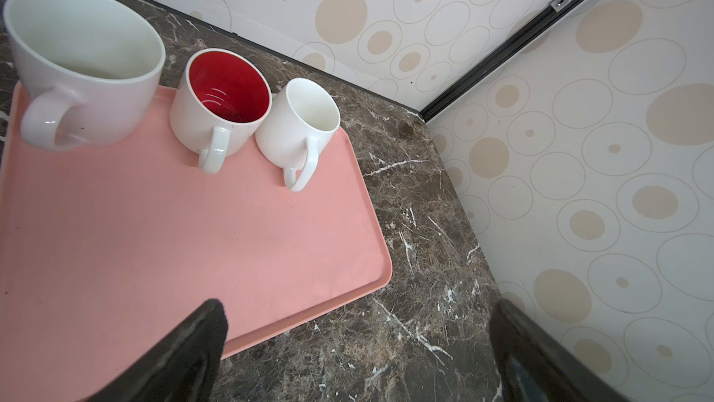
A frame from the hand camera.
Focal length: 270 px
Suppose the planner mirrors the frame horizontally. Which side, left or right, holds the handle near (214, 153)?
Right

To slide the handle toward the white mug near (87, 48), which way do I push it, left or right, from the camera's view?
Left

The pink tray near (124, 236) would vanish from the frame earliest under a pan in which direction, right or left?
Right

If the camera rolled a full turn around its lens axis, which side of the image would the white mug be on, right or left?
Left

